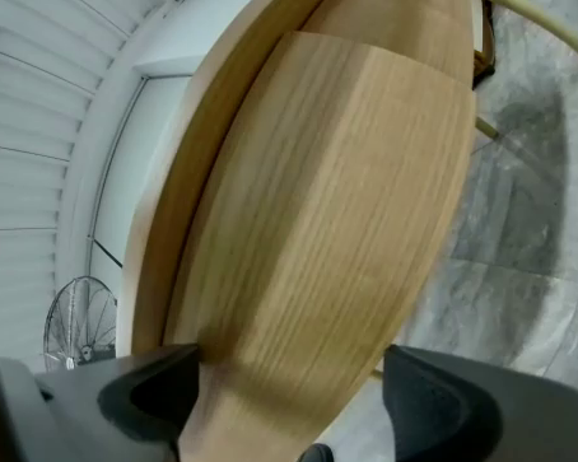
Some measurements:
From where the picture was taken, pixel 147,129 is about 4.6 feet away.
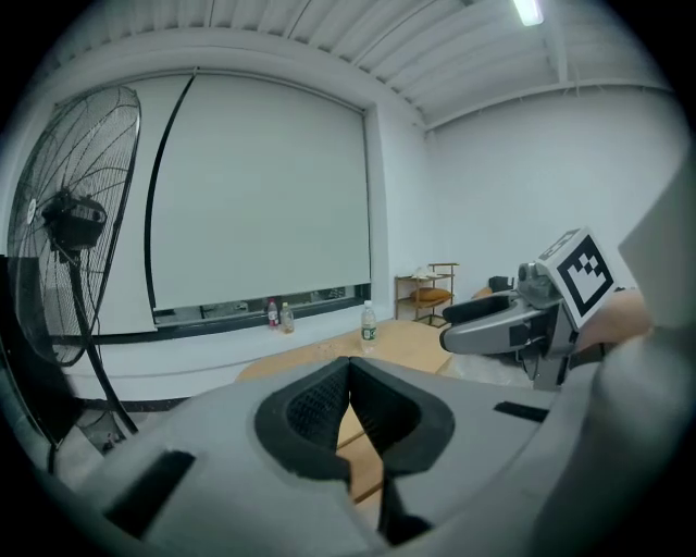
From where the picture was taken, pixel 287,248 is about 3.8 feet away.
